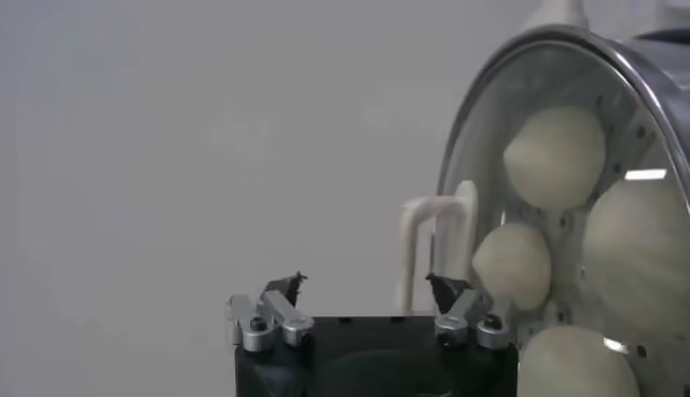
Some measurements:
pixel (135, 41) camera range ... 0.486 m.
depth to pixel (93, 218) ... 0.481 m.
Distance (pixel (339, 39), pixel (170, 344)) ... 0.502 m.
sensor-to-pixel (170, 344) distance ... 0.500 m.
pixel (47, 185) depth estimate ... 0.472 m.
